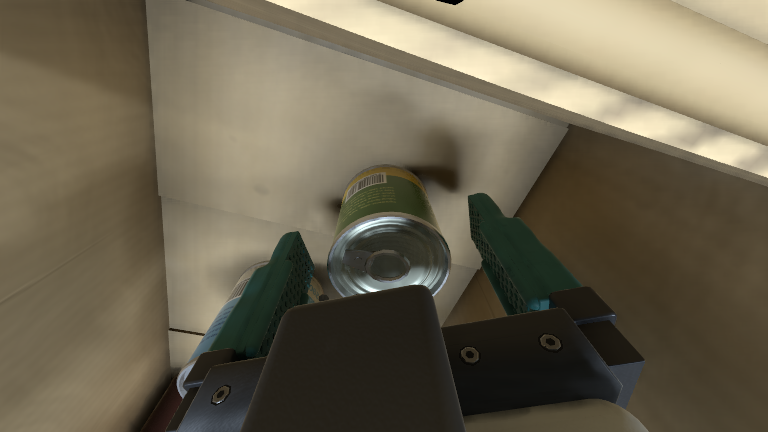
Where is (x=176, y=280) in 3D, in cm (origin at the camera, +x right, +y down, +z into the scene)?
(-17.5, 5.4, 23.0)

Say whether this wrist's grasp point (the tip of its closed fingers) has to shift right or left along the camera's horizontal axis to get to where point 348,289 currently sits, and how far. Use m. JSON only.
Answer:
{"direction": "left", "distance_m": 0.020}

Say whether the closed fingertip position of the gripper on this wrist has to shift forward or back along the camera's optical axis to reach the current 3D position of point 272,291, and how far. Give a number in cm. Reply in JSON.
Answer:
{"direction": "back", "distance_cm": 4.4}

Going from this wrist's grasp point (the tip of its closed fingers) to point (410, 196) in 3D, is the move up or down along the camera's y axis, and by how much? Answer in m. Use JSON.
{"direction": "up", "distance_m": 0.020}

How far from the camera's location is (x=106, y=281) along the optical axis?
0.537ft

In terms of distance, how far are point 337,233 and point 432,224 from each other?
0.153 ft

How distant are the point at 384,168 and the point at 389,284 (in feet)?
0.241

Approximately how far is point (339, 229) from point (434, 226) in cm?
4.7

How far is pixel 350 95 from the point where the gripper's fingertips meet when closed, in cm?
8.4

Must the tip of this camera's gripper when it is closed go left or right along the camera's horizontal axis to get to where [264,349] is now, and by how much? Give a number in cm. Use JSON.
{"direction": "left", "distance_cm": 4.5}

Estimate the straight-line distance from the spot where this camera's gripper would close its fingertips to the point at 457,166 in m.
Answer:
0.070

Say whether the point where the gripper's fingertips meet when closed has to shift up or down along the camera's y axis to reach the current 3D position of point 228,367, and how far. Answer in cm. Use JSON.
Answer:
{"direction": "down", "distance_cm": 3.1}

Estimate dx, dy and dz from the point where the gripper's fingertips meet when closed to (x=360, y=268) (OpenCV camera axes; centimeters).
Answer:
(-1.3, 1.6, -2.0)

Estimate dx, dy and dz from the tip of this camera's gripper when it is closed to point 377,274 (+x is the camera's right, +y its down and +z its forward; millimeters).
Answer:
(-5, 20, -16)

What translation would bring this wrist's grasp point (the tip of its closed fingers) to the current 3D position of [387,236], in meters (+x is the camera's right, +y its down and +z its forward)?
(0.000, 0.000, -0.027)

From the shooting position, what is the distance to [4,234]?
4.14 inches

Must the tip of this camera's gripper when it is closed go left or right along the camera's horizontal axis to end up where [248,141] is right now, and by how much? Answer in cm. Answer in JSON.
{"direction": "left", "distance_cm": 8.7}

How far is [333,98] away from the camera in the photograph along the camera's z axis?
0.161m

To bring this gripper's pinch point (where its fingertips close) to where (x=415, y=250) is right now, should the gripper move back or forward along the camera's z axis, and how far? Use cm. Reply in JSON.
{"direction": "back", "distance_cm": 2.3}

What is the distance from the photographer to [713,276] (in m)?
0.093
